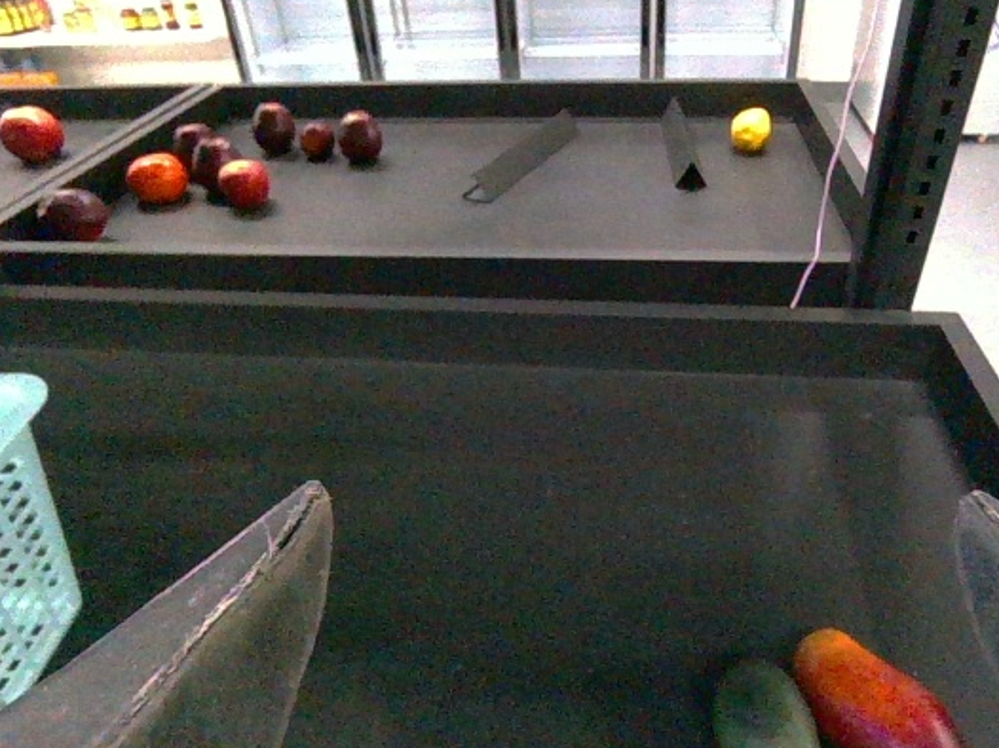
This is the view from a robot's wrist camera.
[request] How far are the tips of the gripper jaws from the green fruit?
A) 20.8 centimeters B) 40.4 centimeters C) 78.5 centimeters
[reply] B) 40.4 centimeters
